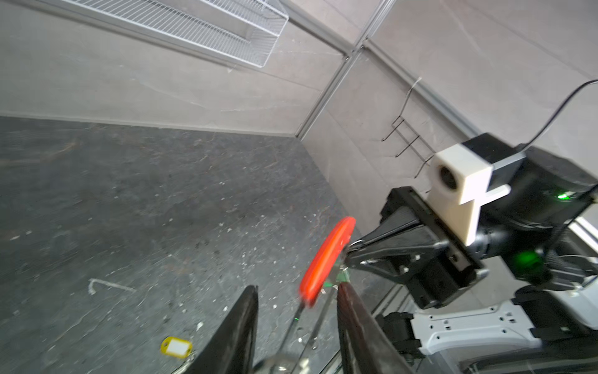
Q1. Can you tell how far the point at (215, 78) is from the camera in metres? Round it.
A1. I'd estimate 0.63m.

Q2. More than 1m between the camera and the point at (492, 76)? Reply YES or NO.
A2. NO

Q3. the depth at the point at (215, 356) in metres? Round it.
A3. Roughly 0.06m from the viewpoint.

Q4. Could you estimate how far the point at (463, 256) is from the camera in metres? Round it.
A4. It's 0.18m away.

Q5. What's the distance from my viewpoint to the point at (68, 195) in metres? Round it.
A5. I'd estimate 0.40m.

Q6. Relative to the camera, is the point at (410, 96) farther off than the point at (433, 294)? Reply YES or NO.
A6. YES

